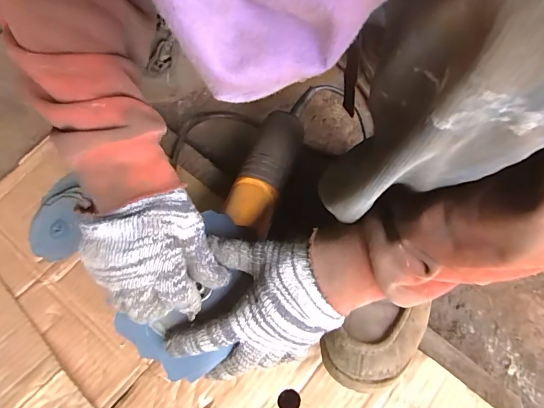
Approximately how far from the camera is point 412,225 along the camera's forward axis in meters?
0.272

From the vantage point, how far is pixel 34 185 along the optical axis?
535 mm

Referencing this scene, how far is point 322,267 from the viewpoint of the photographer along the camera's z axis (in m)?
0.315

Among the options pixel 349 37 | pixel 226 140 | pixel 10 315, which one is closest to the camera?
pixel 349 37

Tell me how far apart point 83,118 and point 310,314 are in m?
0.242

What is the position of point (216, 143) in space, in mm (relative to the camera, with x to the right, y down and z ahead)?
(-81, -86, 591)

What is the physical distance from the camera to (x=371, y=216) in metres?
0.308

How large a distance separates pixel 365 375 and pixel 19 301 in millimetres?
405

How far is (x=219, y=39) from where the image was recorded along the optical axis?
165 millimetres

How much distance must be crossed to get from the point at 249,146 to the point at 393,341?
35.6 cm

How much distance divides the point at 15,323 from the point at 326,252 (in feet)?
1.232

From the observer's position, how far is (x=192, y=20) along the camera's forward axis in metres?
0.155

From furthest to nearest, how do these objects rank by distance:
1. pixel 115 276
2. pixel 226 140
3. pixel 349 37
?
pixel 226 140
pixel 115 276
pixel 349 37

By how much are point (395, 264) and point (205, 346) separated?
179 mm

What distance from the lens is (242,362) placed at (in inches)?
13.80

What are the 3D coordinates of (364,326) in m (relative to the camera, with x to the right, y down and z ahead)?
(0.091, 0.122, 0.366)

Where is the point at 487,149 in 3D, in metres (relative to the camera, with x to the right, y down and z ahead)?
(0.104, -0.025, 0.187)

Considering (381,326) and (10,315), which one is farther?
(10,315)

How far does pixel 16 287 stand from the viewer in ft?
1.542

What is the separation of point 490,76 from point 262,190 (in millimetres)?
326

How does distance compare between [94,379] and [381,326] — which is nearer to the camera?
[381,326]

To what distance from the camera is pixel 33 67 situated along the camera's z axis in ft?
1.010

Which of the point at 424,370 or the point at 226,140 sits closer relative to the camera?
the point at 424,370
